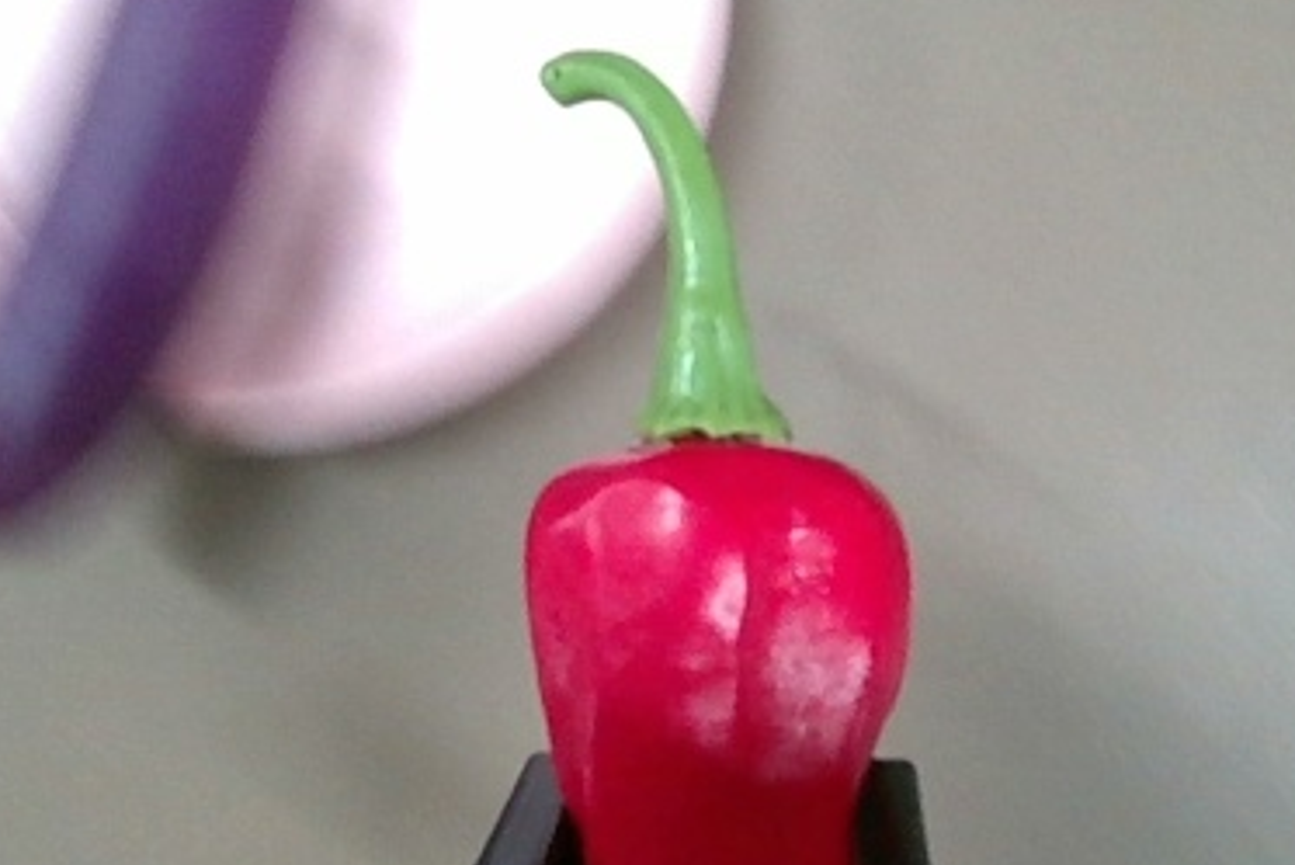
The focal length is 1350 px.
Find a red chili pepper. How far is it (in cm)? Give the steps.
Location: (713, 713)
Opposite edges: (529, 625), (911, 625)
Span in pixels = 911 - 529 = 382 px
Physical span: about 4.0 cm
Depth = focal length * physical span / span in pixels = 1350 * 4.0 / 382 = 14.1 cm
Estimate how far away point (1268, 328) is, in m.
0.31
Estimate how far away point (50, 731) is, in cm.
30.3
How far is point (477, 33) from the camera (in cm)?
29.2
